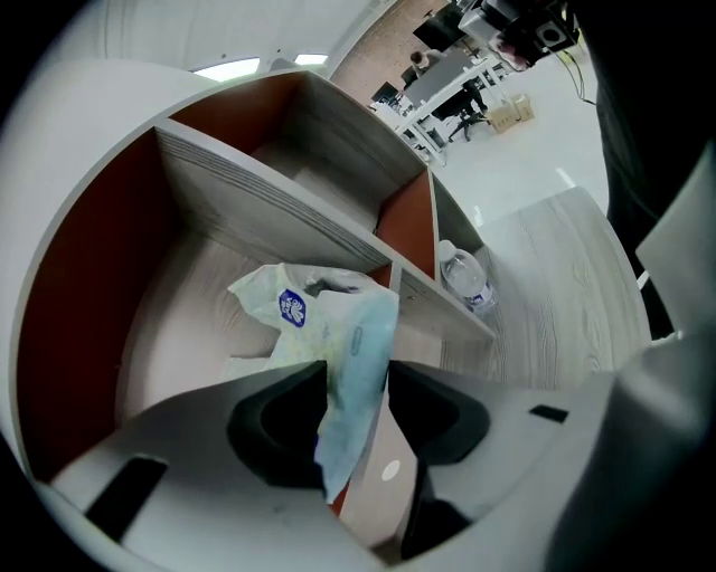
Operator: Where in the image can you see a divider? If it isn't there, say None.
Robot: (420, 293)
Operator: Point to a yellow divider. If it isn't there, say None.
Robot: None
